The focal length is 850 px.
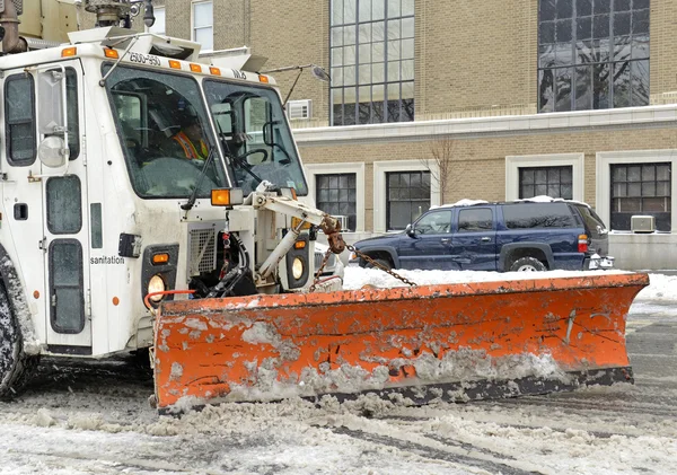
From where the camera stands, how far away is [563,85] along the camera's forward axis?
23.4 metres

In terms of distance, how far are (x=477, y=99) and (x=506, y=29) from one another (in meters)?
2.08

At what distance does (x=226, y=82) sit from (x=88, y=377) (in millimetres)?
2892

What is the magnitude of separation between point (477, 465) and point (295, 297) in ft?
5.10

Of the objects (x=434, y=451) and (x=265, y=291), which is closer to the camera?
(x=434, y=451)

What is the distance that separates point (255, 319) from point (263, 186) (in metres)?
1.23

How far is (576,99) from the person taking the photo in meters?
23.2

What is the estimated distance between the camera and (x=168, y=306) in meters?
5.12

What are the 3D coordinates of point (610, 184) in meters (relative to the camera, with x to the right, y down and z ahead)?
(7.25, -1.41, 22.56)

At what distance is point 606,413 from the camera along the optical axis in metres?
5.79

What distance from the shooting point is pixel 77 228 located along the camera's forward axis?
595 cm

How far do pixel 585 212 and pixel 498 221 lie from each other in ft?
5.29

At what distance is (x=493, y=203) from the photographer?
16.5m

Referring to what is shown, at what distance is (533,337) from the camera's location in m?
6.12

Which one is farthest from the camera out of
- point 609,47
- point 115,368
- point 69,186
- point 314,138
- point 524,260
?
point 314,138

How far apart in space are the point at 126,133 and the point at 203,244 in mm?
958

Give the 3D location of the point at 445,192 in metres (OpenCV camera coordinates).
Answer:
(3.09, -1.31, 24.56)

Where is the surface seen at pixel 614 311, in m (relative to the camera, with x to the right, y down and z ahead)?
(2.05, 0.55, 6.30)

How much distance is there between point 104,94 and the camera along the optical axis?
5891 millimetres

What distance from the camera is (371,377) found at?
19.0ft

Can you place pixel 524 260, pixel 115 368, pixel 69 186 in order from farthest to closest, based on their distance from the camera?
pixel 524 260 > pixel 115 368 > pixel 69 186

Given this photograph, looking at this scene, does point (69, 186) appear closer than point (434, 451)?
No

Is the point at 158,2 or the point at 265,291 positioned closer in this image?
the point at 265,291
